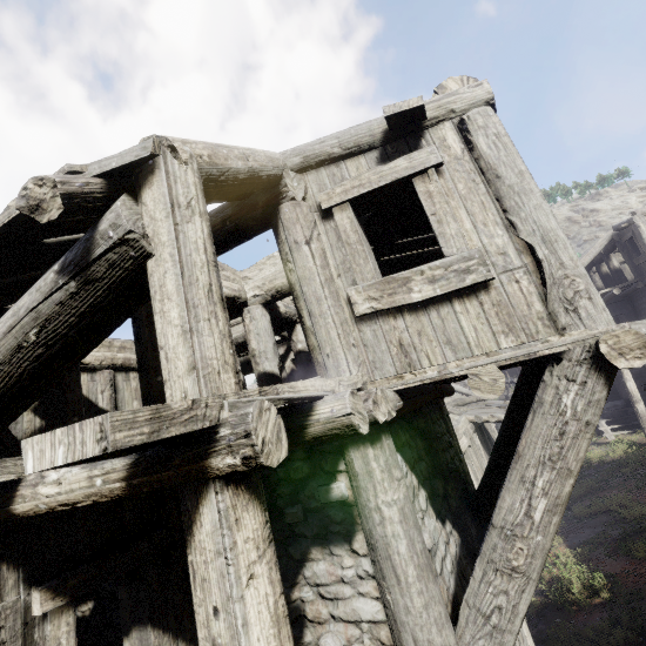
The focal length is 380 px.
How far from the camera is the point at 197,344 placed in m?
1.97

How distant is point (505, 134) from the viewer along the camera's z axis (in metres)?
3.71

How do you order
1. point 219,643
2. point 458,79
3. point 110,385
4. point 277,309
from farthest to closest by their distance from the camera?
1. point 110,385
2. point 277,309
3. point 458,79
4. point 219,643

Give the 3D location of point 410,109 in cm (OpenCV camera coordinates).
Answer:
(87, -215, 382)

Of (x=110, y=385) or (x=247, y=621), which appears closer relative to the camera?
(x=247, y=621)

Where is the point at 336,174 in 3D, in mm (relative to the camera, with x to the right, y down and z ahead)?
(145, -1742, 4392)

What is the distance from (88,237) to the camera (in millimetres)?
2168

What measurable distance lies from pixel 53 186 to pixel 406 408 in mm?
3594

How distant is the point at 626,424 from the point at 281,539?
24.7 metres

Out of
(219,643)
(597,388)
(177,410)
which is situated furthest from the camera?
(597,388)

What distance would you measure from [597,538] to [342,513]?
12.7 meters

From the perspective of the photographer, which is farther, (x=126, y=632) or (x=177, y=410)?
(x=126, y=632)

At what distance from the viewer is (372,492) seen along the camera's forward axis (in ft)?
11.7

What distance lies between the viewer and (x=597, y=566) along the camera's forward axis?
418 inches

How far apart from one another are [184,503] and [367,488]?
7.20 ft

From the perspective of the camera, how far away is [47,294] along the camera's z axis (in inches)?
88.6

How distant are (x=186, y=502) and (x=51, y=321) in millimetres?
1456

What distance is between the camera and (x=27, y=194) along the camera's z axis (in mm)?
1925

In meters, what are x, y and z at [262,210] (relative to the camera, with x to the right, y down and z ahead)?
(-0.74, -1.35, 4.47)

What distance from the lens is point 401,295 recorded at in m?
3.83

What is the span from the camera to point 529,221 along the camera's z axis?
3.47 meters

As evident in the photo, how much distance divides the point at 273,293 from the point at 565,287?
195 inches

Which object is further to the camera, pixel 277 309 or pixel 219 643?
pixel 277 309
